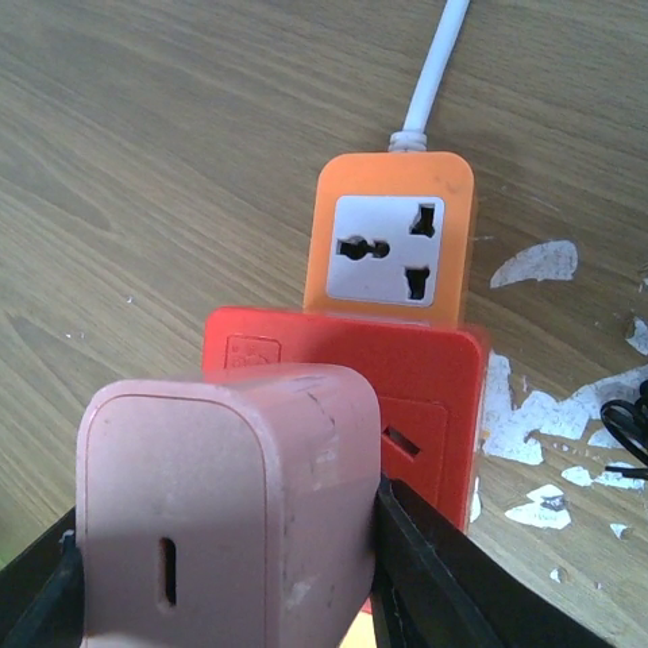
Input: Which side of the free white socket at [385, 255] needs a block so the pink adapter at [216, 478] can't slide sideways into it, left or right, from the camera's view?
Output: left
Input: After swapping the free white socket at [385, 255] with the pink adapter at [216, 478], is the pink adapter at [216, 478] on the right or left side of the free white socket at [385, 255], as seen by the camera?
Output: right
